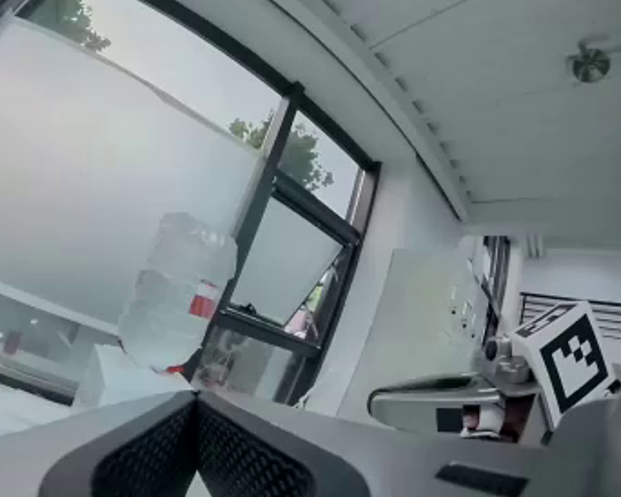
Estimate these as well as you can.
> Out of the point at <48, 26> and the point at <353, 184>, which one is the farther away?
The point at <353, 184>.
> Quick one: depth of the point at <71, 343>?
0.879 metres.
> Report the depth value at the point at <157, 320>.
0.621 metres.
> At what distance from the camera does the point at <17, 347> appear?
0.691 metres.
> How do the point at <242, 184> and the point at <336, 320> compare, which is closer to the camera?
The point at <242, 184>.
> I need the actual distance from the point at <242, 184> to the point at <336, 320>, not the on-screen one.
1.129 metres.
